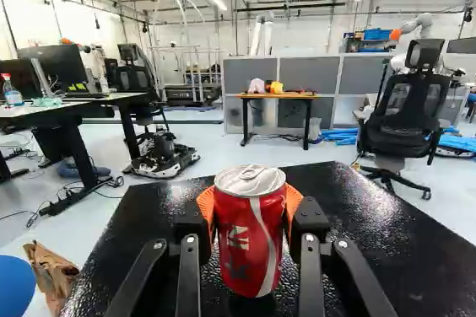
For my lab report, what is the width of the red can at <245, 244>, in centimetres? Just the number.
5.0
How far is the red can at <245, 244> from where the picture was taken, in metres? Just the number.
0.153
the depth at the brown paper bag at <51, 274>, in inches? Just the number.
31.0
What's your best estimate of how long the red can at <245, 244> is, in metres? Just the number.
0.112
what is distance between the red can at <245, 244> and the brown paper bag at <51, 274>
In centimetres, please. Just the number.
109.5
